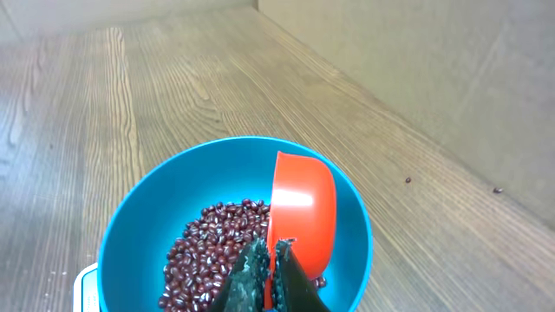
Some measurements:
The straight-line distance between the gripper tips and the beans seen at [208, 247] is 14.1 cm.
